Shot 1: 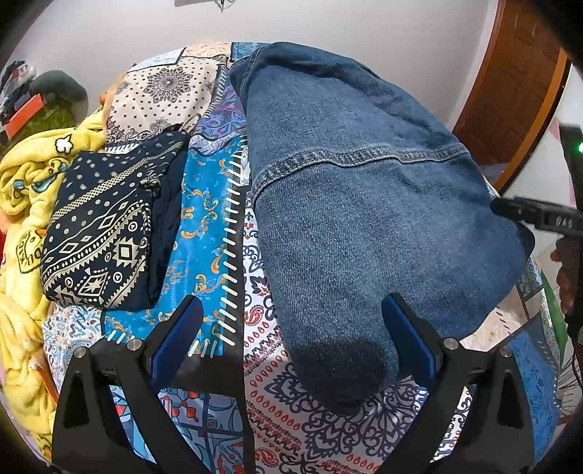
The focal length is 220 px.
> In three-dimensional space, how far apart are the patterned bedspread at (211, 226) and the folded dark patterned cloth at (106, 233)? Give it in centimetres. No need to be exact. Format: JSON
{"result_cm": 13}
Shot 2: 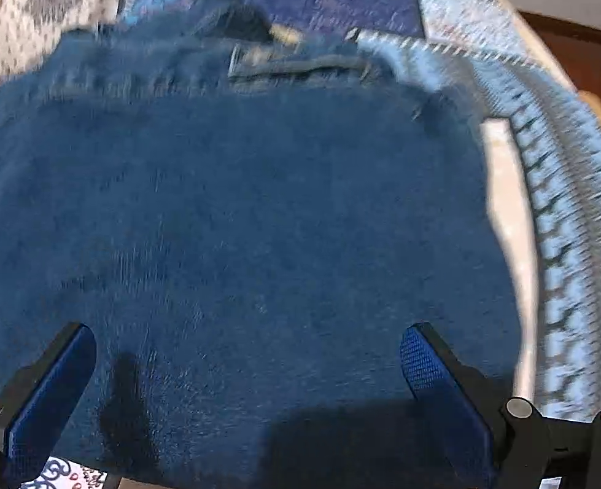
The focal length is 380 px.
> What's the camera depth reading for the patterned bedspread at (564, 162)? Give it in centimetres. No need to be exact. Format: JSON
{"result_cm": 19}
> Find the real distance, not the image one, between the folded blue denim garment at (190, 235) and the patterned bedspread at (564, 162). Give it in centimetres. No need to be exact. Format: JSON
{"result_cm": 22}
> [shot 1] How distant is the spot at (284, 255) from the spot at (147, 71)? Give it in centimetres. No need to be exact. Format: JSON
{"result_cm": 51}
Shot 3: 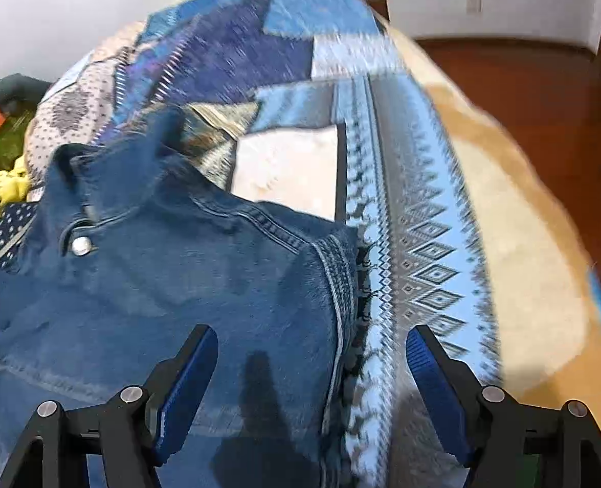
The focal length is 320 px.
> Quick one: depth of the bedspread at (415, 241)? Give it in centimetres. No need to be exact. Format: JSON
{"result_cm": 18}
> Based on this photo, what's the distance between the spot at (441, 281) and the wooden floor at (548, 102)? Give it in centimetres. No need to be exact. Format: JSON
{"result_cm": 132}
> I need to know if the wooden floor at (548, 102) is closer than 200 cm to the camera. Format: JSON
{"result": true}
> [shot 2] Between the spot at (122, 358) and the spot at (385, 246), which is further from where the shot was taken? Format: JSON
{"result": "spot at (385, 246)"}
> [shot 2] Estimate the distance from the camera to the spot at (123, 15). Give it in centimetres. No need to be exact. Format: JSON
{"result_cm": 36}
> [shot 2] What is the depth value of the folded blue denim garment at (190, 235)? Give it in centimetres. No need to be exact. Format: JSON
{"result_cm": 14}
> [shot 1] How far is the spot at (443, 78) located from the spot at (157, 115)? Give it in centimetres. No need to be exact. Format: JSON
{"result_cm": 205}
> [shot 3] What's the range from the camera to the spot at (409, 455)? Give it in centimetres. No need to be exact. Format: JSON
{"result_cm": 12}
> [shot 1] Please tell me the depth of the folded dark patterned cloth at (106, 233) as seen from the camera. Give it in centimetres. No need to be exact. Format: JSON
{"result_cm": 17}
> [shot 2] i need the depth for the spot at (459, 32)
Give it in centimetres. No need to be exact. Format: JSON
{"result_cm": 31}
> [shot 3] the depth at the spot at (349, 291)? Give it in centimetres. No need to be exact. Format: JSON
{"result_cm": 15}
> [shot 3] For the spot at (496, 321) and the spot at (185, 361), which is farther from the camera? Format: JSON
{"result": "spot at (496, 321)"}
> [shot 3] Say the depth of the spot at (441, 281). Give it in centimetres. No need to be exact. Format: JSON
{"result_cm": 16}
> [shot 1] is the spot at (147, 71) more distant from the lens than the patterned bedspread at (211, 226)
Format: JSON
{"result": true}
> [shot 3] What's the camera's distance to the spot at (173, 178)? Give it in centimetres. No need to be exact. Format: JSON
{"result_cm": 22}
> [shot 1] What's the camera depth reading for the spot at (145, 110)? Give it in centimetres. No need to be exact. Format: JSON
{"result_cm": 31}
